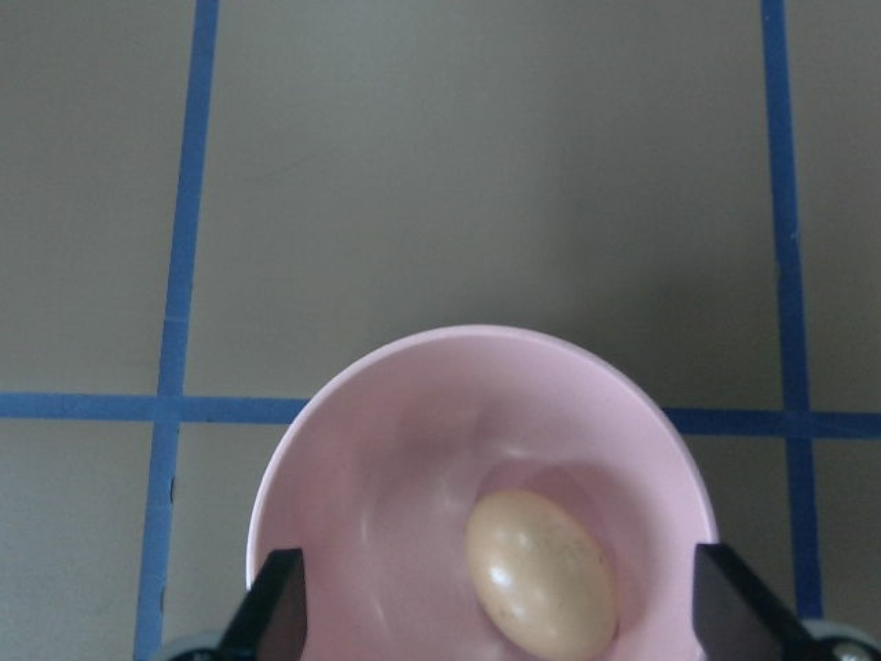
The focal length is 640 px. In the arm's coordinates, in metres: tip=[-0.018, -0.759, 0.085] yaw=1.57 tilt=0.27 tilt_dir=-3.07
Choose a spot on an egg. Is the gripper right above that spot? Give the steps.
Egg: pixel (540, 572)
Going straight down, the gripper lands at: (485, 531)
Offset right in the picture ≈ 0.017 m
Offset up in the picture ≈ -0.011 m
Picture right, in the arm's axes = (cos(yaw), sin(yaw)) = (cos(1.57), sin(1.57)) = (0.001, 1.000)
Picture up, in the arm's axes = (-sin(yaw), cos(yaw)) = (-1.000, 0.001)
Move = offset right × picture right + offset up × picture up = 0.017 × (0.001, 1.000) + (-0.011) × (-1.000, 0.001) = (0.011, 0.017) m
Target = tip + move = (-0.018, -0.759) + (0.011, 0.017) = (-0.007, -0.742) m
Length of the move = √(0.011² + 0.017²) = 0.02025 m
Lined up (within 0.02 m)? 0.02025 ≥ 0.02, so no
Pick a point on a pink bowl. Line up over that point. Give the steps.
Pink bowl: pixel (457, 413)
Going straight down, the gripper lands at: (485, 531)
Offset right in the picture ≈ -0.009 m
Offset up in the picture ≈ 0.039 m
Picture right, in the arm's axes = (cos(yaw), sin(yaw)) = (cos(1.57), sin(1.57)) = (0.001, 1.000)
Picture up, in the arm's axes = (-sin(yaw), cos(yaw)) = (-1.000, 0.001)
Move = offset right × picture right + offset up × picture up = -0.009 × (0.001, 1.000) + 0.039 × (-1.000, 0.001) = (-0.039, -0.009) m
Target = tip + move = (-0.018, -0.759) + (-0.039, -0.009) = (-0.057, -0.768) m
Length of the move = √((-0.039)² + (-0.009)²) = 0.040 m
Lined up already (within 0.02 m)? 0.040 ≥ 0.02, so no
